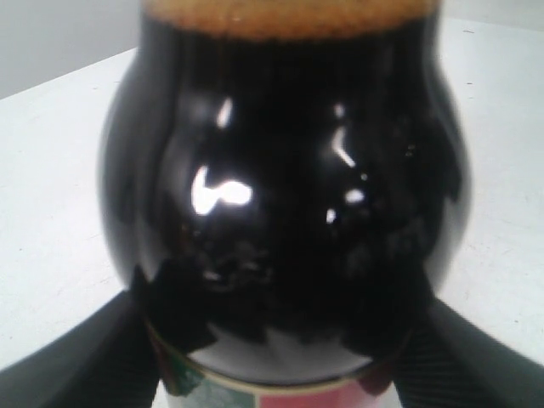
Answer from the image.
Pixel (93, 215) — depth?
12.5 inches
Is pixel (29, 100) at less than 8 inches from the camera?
No
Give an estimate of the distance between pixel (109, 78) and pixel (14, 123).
4.8 inches
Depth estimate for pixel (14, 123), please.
17.2 inches
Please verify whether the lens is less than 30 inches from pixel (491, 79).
Yes
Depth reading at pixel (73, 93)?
19.2 inches
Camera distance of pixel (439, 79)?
18.5 inches
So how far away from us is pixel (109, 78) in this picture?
20.3 inches
